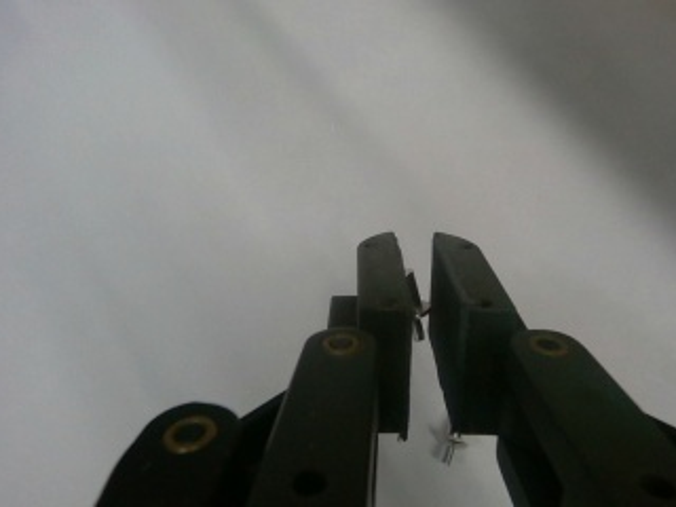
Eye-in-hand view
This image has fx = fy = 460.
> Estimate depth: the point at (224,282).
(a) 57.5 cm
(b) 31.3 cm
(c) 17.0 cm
c
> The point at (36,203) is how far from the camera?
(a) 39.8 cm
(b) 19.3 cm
b
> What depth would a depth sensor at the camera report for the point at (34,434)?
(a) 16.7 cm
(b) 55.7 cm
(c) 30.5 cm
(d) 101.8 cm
a
